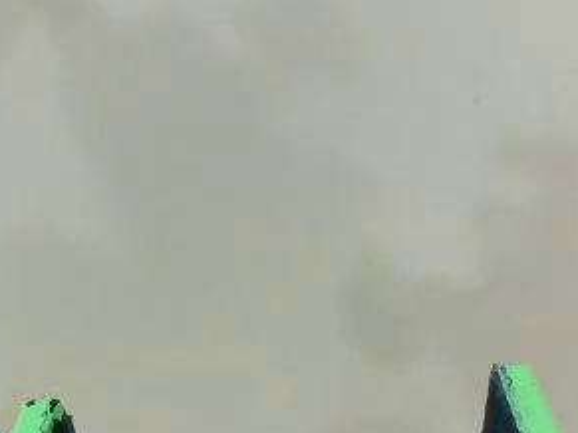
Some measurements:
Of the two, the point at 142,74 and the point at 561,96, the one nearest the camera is the point at 561,96.
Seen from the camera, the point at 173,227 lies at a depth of 0.464 m.
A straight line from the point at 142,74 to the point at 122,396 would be 0.221 m long.
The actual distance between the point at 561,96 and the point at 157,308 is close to 0.286 m.
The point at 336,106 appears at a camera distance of 0.434 m.
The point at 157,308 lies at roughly 0.466 m from the camera.
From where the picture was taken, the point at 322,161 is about 0.436 m away.
